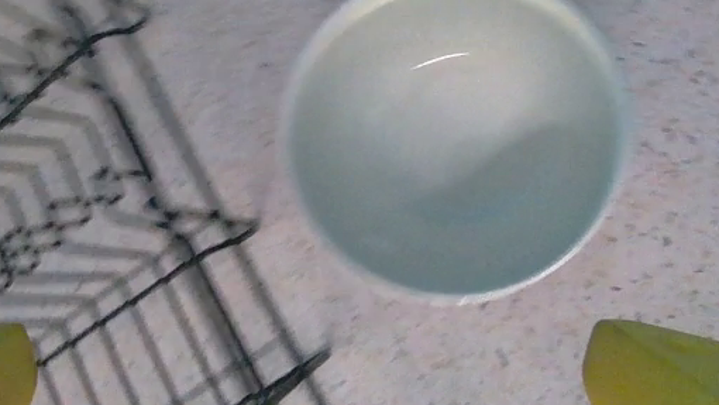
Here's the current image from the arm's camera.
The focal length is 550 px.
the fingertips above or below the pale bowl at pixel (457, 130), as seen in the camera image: below
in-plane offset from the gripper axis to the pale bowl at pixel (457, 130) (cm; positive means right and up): (7.5, -4.0)
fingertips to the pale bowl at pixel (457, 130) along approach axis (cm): 17.7
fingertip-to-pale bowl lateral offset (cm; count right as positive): 7.5
